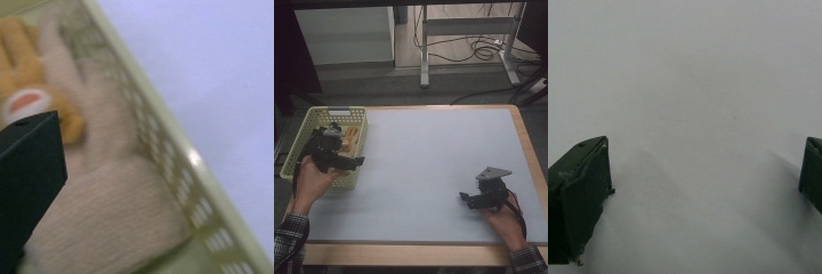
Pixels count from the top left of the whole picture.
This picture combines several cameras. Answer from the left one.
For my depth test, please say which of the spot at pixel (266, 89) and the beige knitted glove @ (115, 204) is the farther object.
the spot at pixel (266, 89)
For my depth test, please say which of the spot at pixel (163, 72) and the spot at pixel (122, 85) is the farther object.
the spot at pixel (163, 72)
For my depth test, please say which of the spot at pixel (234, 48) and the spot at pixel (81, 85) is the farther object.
the spot at pixel (234, 48)
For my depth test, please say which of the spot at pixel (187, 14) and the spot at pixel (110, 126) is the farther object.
the spot at pixel (187, 14)
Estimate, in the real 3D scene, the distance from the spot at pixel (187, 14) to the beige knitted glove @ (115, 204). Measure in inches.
approximately 7.0 inches
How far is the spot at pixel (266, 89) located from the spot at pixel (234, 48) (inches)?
approximately 1.7 inches
